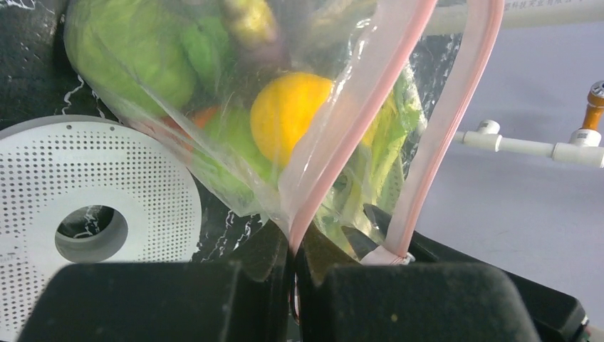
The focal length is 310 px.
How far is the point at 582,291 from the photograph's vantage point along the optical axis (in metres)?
0.601

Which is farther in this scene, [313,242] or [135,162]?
[135,162]

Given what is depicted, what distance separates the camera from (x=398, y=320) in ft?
0.100

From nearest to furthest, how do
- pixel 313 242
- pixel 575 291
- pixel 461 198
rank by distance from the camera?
pixel 313 242
pixel 575 291
pixel 461 198

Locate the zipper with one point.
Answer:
(365, 121)

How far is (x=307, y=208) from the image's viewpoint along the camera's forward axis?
0.104 metres

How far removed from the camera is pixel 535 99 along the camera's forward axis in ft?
2.347

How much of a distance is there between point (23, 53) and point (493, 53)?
0.948 meters

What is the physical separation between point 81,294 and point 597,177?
33.98 inches

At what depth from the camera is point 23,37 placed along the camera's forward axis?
25.8cm

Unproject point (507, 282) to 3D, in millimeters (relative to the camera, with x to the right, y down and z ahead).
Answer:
(23, 12, 33)

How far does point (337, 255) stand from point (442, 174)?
2.756 feet

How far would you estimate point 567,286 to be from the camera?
2.026 feet

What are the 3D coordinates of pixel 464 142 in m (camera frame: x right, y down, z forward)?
(0.347, -0.066, 0.633)

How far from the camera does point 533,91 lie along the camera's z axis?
72.1 cm

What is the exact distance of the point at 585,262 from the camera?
1.993ft

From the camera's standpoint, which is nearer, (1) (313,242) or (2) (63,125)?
(1) (313,242)

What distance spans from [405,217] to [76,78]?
31.4 centimetres
